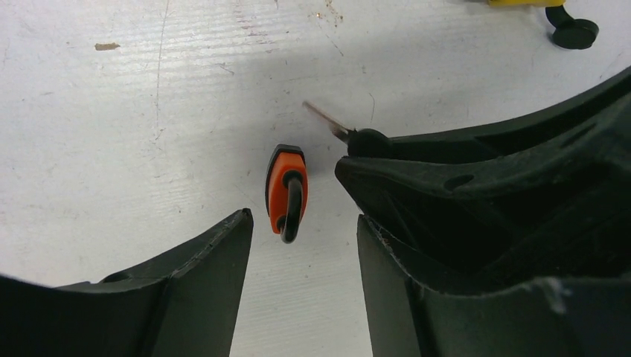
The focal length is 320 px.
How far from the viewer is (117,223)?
208mm

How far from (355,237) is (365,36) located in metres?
0.136

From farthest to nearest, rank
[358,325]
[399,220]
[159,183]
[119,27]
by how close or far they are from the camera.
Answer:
1. [358,325]
2. [159,183]
3. [119,27]
4. [399,220]

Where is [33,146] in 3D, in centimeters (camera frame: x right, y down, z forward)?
(-16.3, -2.1, 18.5)

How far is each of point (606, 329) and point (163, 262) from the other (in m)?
0.089

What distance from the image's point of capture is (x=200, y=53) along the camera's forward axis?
0.183 metres

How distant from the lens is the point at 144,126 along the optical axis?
19.1 centimetres

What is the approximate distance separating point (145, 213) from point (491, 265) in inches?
7.82

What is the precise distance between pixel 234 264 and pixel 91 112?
0.135 metres

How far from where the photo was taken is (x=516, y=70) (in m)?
0.215

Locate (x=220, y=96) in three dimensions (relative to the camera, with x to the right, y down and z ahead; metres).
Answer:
(-0.056, -0.052, 0.192)

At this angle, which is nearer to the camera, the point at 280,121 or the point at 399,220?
the point at 399,220

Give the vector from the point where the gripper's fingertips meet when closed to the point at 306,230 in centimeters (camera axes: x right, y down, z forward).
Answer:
(0.0, 1.8, 8.2)

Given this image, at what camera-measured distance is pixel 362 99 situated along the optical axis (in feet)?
0.675

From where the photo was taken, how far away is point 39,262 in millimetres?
209

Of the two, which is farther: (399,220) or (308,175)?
(308,175)

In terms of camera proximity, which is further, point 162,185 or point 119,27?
point 162,185

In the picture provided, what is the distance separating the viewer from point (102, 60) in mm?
177

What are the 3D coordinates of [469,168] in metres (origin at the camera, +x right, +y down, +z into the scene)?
(0.049, -0.004, 0.101)

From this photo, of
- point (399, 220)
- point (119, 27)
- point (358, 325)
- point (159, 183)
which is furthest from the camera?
point (358, 325)

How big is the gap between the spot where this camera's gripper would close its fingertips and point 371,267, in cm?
4.8

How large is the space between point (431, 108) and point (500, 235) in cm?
14.3

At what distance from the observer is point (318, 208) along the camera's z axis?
22.7 cm

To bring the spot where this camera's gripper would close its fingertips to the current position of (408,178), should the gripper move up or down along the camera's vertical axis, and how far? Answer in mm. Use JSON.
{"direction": "up", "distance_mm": 18}

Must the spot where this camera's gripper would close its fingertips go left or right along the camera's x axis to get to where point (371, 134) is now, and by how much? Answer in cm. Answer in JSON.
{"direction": "right", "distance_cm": 3.2}

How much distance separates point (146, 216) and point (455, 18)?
0.233 m

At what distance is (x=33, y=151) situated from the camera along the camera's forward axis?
18.6cm
